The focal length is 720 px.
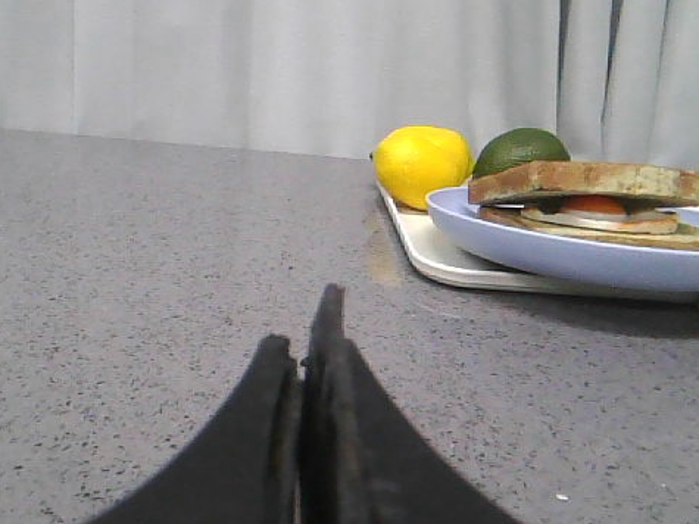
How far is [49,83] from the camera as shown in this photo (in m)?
0.746

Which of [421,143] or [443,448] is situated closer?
[443,448]

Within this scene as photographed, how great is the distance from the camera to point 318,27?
2.461 feet

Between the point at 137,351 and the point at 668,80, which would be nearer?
the point at 137,351

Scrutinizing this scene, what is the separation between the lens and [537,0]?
29.30 inches

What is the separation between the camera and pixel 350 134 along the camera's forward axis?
794 millimetres

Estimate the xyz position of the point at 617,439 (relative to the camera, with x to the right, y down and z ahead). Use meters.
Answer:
(0.114, 0.075, 0.321)

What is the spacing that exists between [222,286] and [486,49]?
1.552ft

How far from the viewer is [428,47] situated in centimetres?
76.4

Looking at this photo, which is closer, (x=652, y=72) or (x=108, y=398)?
(x=108, y=398)

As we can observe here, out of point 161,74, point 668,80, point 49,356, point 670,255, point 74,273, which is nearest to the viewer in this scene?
point 49,356

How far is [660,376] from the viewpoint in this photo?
38.0 cm

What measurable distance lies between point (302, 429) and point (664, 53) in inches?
31.82

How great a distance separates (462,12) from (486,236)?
1.334ft

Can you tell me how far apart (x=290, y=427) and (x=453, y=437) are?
214 mm

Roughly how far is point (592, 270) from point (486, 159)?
10.50 inches

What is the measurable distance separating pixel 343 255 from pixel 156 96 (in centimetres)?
37.5

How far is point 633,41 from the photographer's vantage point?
0.778 metres

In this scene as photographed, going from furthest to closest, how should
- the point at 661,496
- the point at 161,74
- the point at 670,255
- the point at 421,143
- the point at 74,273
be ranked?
the point at 161,74 > the point at 421,143 > the point at 74,273 > the point at 670,255 > the point at 661,496

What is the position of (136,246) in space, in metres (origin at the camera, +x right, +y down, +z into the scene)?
(-0.142, -0.010, 0.476)

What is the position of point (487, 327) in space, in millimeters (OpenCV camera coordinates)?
(77, 36, 412)

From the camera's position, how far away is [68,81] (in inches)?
29.38

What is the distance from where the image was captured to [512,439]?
1.023 ft
